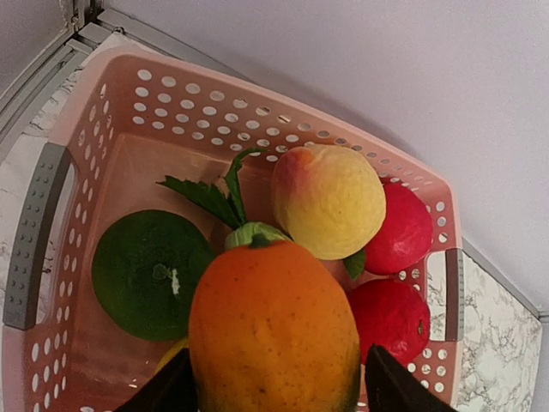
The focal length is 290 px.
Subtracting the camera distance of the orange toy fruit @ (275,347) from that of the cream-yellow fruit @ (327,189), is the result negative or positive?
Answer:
positive
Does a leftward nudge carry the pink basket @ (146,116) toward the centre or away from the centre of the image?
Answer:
away from the centre
